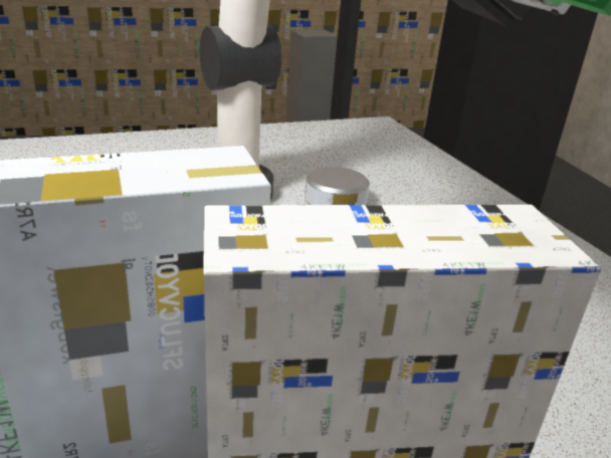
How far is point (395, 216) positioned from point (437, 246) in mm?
30

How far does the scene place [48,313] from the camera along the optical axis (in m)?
0.30

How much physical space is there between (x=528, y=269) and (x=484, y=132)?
2335mm

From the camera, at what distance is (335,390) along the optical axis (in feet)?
0.83

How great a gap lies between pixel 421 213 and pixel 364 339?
69 millimetres

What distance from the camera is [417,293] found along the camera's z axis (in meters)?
0.23

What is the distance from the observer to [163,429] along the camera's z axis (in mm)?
362

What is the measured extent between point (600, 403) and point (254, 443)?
0.35 metres

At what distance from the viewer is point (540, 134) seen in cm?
255.1

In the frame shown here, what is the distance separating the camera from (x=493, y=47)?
227.2 centimetres

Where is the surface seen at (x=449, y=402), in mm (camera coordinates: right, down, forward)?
(65, 79, 265)

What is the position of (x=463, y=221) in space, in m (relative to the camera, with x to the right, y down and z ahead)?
(0.072, -0.003, 0.269)

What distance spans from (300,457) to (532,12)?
2.35 metres

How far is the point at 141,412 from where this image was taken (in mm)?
350

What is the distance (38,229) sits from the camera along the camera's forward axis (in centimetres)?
27.6

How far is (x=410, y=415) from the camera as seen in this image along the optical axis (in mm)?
266

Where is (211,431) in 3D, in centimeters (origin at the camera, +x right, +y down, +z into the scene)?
(-4.2, 9.1, 25.4)
